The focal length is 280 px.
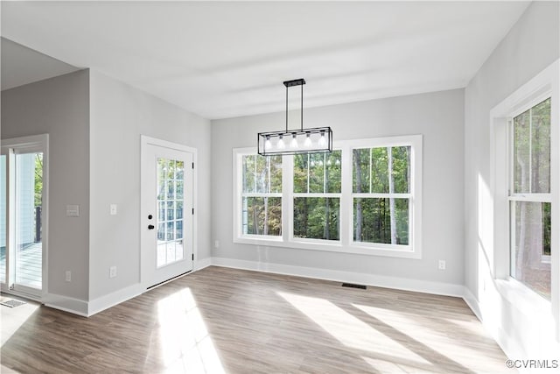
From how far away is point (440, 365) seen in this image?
7.22 ft

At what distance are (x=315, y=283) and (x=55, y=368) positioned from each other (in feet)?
9.92

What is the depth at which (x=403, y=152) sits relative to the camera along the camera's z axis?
4.05m

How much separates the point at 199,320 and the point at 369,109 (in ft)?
11.6

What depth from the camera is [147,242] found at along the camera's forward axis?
3.87 metres

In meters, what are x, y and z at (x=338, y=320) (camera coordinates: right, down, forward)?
(0.62, 1.41, 2.98)

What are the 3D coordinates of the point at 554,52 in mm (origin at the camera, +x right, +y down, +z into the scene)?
(1698, -834, 1736)

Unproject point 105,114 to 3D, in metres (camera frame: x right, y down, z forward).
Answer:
(-2.06, -0.86, 3.30)

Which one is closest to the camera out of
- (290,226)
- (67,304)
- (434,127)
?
(67,304)

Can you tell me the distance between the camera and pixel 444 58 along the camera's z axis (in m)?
2.88

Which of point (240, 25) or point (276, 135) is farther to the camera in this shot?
point (276, 135)

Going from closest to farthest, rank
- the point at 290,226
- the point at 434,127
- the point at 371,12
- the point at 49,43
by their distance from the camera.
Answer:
1. the point at 371,12
2. the point at 49,43
3. the point at 434,127
4. the point at 290,226

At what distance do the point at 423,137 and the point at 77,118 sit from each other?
4348 mm

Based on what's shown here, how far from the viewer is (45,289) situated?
337 cm

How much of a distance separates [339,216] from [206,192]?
7.97 feet

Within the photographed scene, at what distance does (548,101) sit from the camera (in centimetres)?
204

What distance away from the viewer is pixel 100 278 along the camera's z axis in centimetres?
321

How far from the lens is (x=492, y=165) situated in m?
2.71

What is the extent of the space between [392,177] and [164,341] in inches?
137

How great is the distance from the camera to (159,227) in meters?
4.14

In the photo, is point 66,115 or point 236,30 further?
point 66,115

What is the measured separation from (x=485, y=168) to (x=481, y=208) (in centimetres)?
44

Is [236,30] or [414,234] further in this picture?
[414,234]
